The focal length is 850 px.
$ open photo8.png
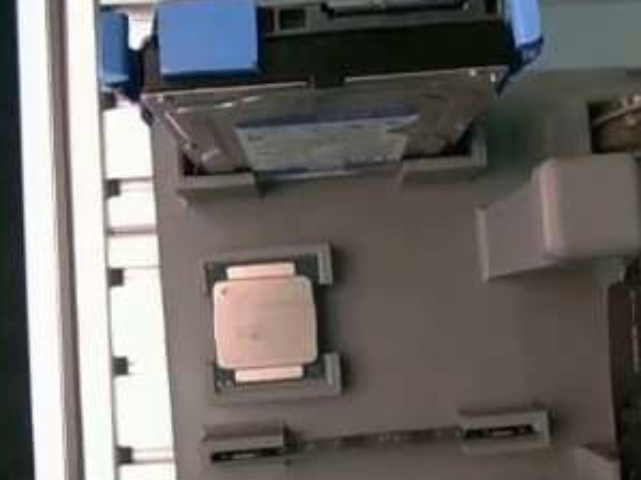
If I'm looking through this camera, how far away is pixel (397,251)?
37.2 cm
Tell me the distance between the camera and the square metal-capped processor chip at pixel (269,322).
35.6 cm
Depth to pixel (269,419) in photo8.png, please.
36.5 cm
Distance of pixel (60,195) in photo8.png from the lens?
38.9 cm
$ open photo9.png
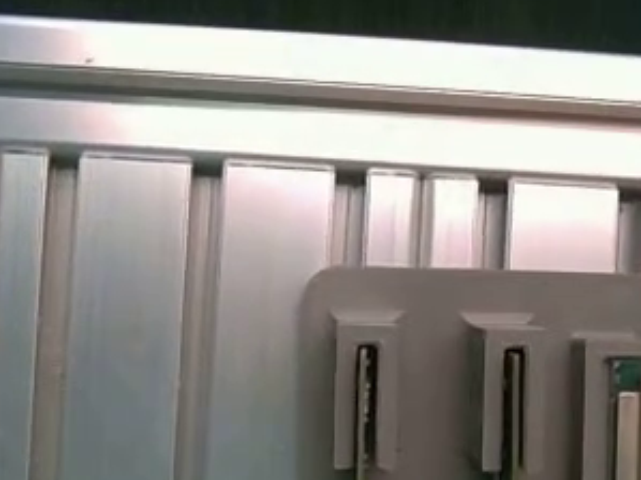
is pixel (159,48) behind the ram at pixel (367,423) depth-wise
yes
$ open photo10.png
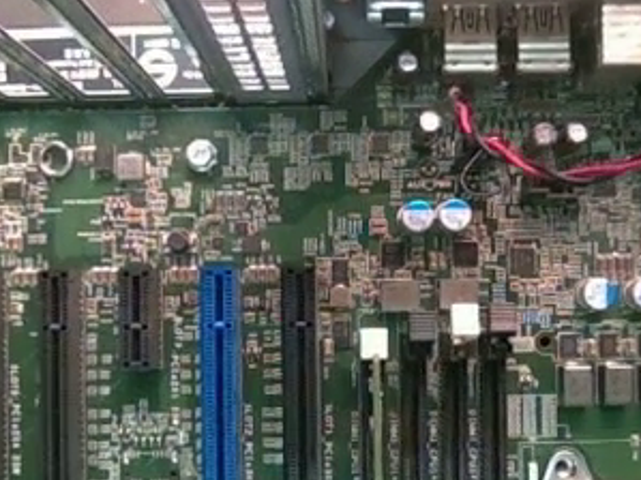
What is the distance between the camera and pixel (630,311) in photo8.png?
32.3 cm
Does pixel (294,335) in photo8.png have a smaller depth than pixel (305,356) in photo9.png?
no
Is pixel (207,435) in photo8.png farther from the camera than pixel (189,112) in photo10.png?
yes
